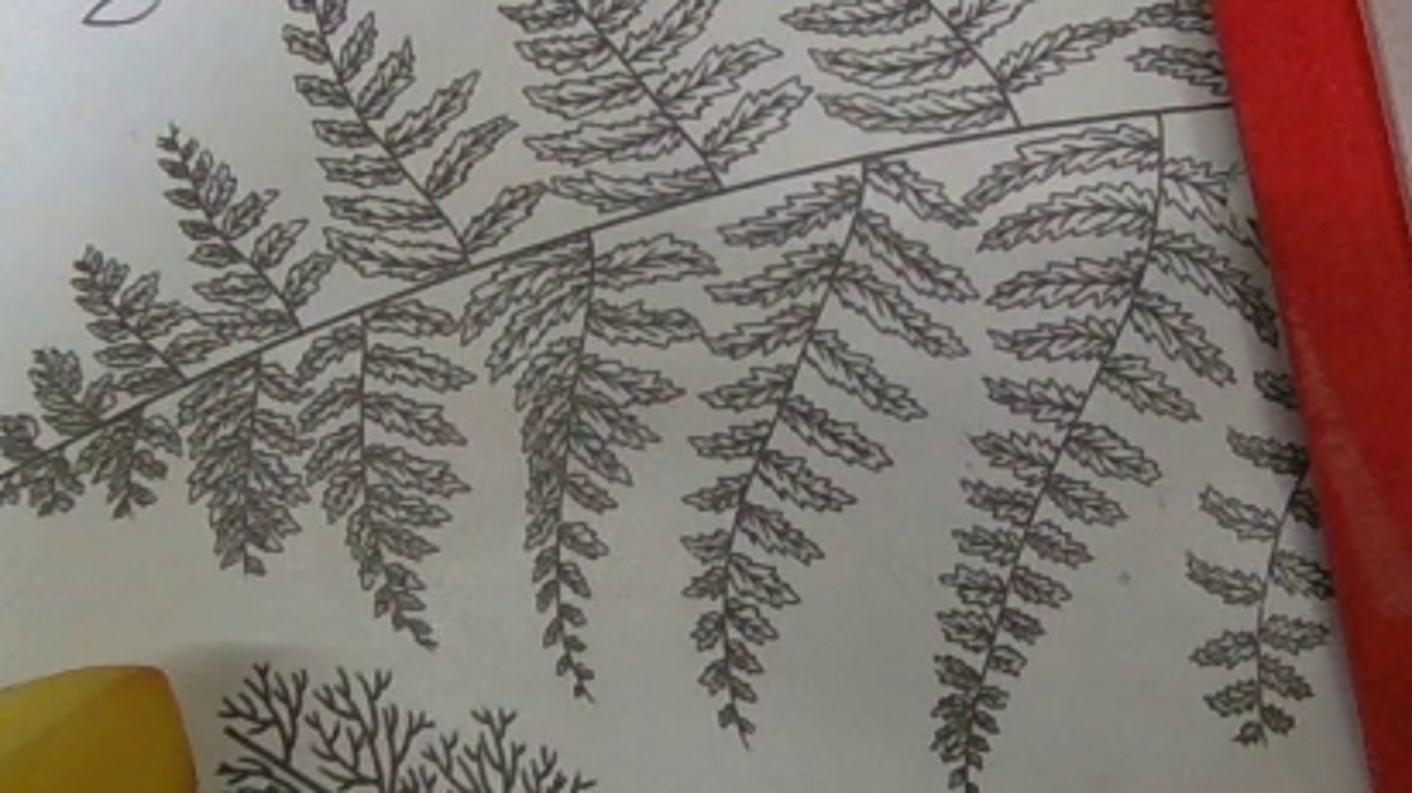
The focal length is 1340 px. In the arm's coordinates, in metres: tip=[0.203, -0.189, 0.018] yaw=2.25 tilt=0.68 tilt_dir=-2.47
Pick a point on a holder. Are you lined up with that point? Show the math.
Holder: pixel (1338, 300)
Spot straight below the gripper: (851, 708)
Offset right in the image ~ 0.038 m
Offset up in the image ~ 0.030 m
Image right, in the arm's axes = (cos(yaw), sin(yaw)) = (cos(2.25), sin(2.25)) = (-0.628, 0.778)
Image up, in the arm's axes = (-sin(yaw), cos(yaw)) = (-0.778, -0.628)
Move = offset right * image right + offset up * image up = 0.038 * (-0.628, 0.778) + 0.030 * (-0.778, -0.628) = (-0.047, 0.011) m
New position = tip + move = (0.203, -0.189) + (-0.047, 0.011) = (0.156, -0.178) m
Length of the move = sqrt((-0.047)**2 + 0.011**2) = 0.048 m
Lined up (within 0.02 m)? 0.048 >= 0.02, so no
